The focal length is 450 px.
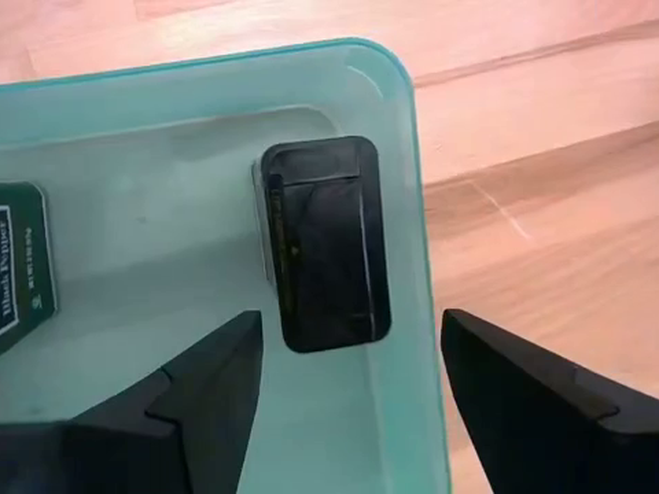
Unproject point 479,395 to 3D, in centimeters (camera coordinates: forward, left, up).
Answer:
(8.6, -2.9, -2.9)

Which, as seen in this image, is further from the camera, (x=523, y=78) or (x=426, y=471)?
(x=426, y=471)

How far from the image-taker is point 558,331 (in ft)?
0.81

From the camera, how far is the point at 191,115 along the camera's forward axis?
0.613ft

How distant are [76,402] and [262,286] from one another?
10.2 cm

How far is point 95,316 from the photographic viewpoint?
0.632 feet

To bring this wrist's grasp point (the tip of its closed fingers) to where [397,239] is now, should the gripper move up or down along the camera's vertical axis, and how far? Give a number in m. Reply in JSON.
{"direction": "up", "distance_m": 0.024}

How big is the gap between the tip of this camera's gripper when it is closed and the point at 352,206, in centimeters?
3.4

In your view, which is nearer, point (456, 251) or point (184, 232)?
point (184, 232)

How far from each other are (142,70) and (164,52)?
1.3 cm

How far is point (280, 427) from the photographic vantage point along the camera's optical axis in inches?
8.30

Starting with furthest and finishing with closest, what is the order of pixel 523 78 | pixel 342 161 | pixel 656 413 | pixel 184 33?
pixel 523 78
pixel 184 33
pixel 342 161
pixel 656 413

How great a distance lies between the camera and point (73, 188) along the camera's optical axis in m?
0.18

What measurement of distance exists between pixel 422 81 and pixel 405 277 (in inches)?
3.64

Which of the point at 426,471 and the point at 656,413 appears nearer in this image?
the point at 656,413

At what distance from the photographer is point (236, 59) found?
0.608ft

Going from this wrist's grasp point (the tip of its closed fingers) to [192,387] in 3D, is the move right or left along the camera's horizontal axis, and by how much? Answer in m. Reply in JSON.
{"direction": "left", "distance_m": 0.024}

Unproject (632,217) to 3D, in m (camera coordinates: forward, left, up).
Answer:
(0.241, -0.159, 0.015)

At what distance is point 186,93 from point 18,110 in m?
0.07

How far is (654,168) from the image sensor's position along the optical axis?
0.24m

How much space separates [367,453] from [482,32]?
21.2 cm

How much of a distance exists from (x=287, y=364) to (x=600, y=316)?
0.570 feet

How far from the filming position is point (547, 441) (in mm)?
66

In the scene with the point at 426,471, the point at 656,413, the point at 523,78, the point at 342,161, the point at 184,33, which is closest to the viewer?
the point at 656,413

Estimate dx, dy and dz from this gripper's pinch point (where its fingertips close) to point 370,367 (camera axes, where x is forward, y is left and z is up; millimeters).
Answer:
(115, -16, -40)

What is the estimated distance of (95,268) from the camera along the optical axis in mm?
189

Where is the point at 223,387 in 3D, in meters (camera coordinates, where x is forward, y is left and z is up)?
(0.072, 0.017, -0.023)
